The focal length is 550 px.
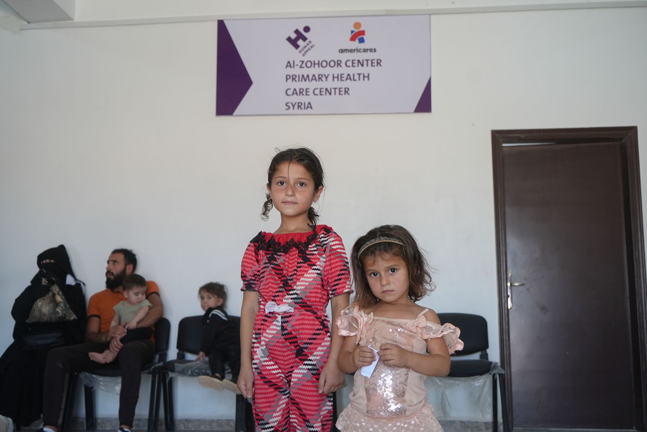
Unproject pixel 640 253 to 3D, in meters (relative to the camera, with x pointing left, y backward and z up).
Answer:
(-2.29, -3.96, -0.27)

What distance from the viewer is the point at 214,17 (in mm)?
4344

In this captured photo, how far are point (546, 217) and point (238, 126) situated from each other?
2.47 m

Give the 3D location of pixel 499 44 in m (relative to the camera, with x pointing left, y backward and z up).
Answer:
(-1.35, -4.19, 1.31)

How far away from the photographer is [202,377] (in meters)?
3.50

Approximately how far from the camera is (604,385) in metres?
4.01

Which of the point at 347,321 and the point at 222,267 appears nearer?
the point at 347,321

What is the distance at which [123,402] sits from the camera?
352 cm

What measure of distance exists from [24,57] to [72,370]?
2595 millimetres

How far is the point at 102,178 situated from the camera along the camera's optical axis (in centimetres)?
436

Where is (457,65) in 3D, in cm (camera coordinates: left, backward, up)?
(-102, -420, 115)

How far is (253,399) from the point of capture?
2.02 m

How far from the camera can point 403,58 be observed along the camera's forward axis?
422cm

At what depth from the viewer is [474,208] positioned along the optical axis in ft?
13.5

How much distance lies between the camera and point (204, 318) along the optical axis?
3918mm

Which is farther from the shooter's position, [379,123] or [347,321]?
[379,123]

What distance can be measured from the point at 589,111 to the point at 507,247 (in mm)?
1186

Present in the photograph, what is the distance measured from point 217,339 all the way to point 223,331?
0.07 m

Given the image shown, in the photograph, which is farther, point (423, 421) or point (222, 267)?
point (222, 267)

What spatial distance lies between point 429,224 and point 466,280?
49 centimetres

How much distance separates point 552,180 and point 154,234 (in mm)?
3089
